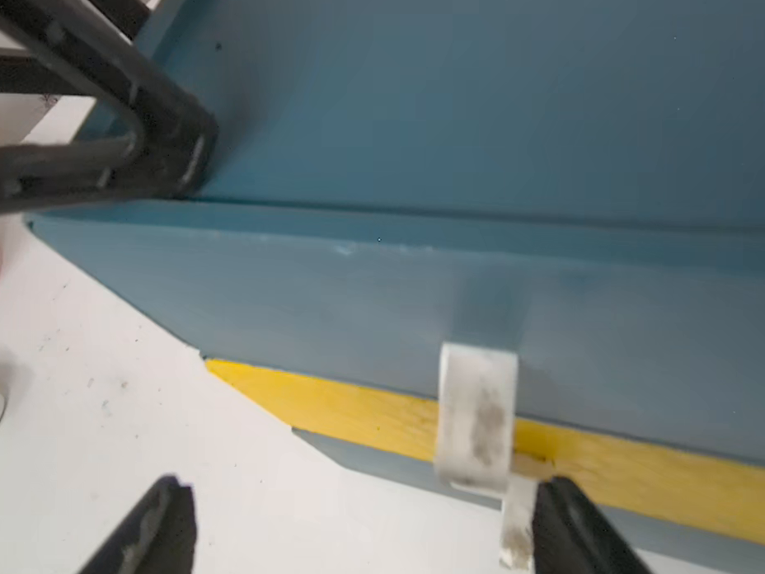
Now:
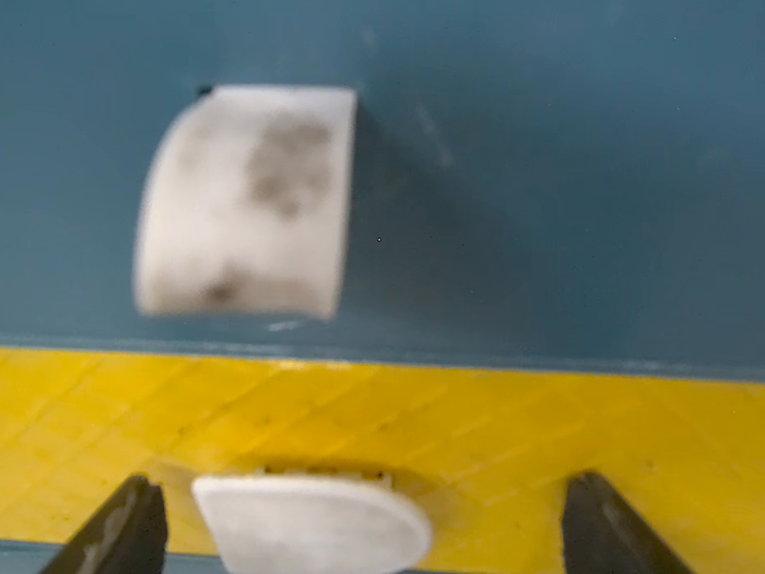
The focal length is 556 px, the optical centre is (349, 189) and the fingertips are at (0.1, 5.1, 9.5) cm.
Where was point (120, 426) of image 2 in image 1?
[387, 413]
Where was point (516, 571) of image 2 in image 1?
[631, 508]
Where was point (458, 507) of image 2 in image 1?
[592, 477]
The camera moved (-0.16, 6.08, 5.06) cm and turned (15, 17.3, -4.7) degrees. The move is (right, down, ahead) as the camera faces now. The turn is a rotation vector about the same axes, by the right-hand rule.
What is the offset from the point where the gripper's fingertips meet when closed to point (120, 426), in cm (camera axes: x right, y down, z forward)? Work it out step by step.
In image 1: (387, 413)
Lens distortion: small, but non-square pixels can throw off triangulation
Depth ~ 9.1 cm
Right of the camera ~ -3.8 cm
Down from the camera ~ 3.6 cm
Offset = (right, down, depth) - fingertips = (-3.8, 3.6, 9.1) - (0.1, 5.1, 9.5) = (-3.9, -1.5, -0.4) cm
Would the fingertips close on that exact spot? maybe
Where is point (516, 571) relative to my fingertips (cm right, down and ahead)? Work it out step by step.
In image 1: (631, 508)
Lens distortion: small, but non-square pixels can throw off triangulation
Depth ~ 11.1 cm
Right of the camera ~ 3.3 cm
Down from the camera ~ 7.1 cm
Offset = (right, down, depth) - fingertips = (3.3, 7.1, 11.1) - (0.1, 5.1, 9.5) = (3.2, 2.0, 1.6) cm
Would the fingertips close on that exact spot? no
